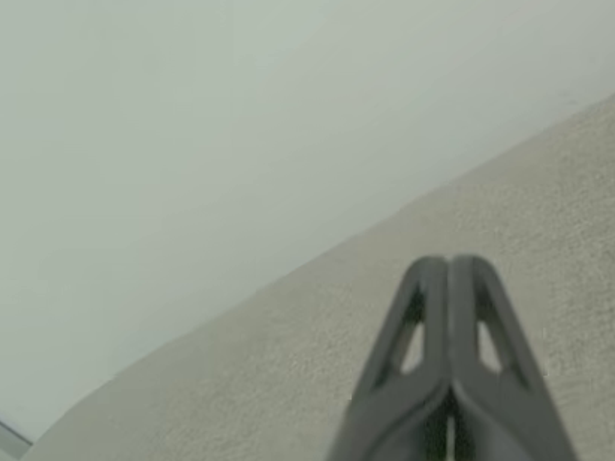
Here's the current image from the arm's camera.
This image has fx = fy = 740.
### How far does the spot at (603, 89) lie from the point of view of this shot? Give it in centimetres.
61.4

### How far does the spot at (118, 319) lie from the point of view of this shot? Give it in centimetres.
97.7

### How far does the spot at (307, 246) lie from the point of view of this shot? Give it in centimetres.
81.3

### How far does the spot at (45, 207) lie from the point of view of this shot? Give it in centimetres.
89.3

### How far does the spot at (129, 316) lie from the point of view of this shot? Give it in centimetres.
96.8

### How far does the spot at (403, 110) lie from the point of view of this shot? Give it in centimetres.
68.5

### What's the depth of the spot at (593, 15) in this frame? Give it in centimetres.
58.4

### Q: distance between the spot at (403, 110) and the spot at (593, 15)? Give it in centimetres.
19.2

